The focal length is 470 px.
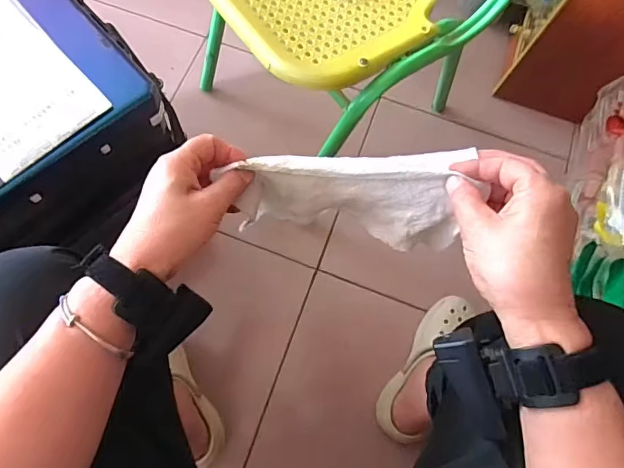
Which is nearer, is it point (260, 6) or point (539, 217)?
point (539, 217)

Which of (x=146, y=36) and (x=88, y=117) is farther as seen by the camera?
(x=146, y=36)

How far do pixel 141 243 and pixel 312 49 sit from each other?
39.0 centimetres

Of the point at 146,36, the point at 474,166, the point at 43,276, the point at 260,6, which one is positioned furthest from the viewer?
the point at 146,36

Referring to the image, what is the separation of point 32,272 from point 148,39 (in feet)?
2.575

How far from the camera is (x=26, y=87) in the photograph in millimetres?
486

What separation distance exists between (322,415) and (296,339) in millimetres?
156

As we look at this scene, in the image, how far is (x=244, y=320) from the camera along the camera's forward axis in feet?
3.781

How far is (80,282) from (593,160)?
847 millimetres

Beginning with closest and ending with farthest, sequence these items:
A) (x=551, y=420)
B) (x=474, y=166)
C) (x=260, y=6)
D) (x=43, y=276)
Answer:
(x=551, y=420), (x=43, y=276), (x=474, y=166), (x=260, y=6)

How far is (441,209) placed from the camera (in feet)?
1.296

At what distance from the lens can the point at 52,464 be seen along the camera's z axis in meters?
0.284

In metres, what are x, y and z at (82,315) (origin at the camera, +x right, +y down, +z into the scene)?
(-0.152, 0.053, 0.303)

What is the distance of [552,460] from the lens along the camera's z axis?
296 millimetres

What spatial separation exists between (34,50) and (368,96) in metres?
0.413

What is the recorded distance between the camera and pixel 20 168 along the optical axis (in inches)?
18.21

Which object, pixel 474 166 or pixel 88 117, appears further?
pixel 88 117

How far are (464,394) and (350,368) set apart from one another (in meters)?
0.631

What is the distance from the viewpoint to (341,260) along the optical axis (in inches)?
34.88

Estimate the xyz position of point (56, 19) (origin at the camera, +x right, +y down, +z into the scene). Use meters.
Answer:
(-0.297, -0.250, 0.514)

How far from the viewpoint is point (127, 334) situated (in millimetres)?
322

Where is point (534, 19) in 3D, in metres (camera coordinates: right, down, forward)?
(0.441, -0.430, 0.950)

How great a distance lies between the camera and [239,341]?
3.821 feet
